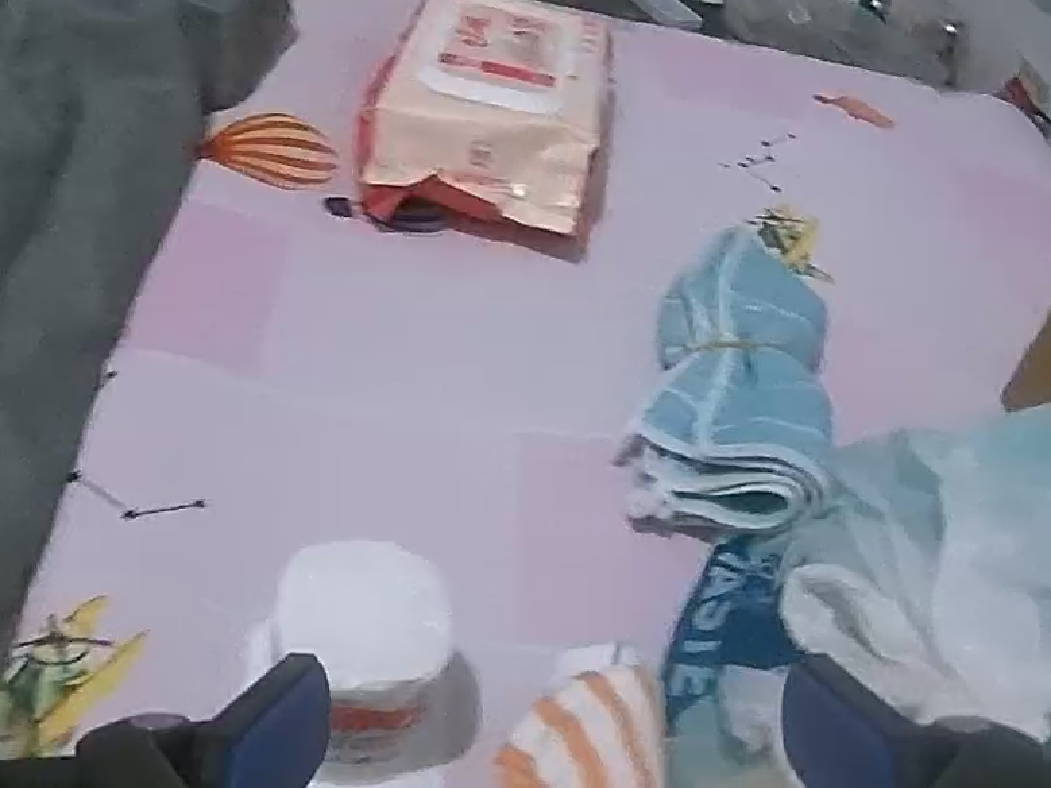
Input: Suppose someone pokes the blue towel at pixel 735,382 so it slides left in the picture; does it go toward the centre or away from the centre of the frame?
Output: toward the centre
Input: Suppose a robot must pull the blue towel at pixel 735,382, not push it, so it ends up further off-centre in the image. Which side of the blue towel at pixel 735,382 should the gripper hold, left or right?
Output: right
Input: If a hook dragged the plastic bag at pixel 1007,557 horizontally until it reached the nearer side edge of the picture, would it move right or left?
Output: right
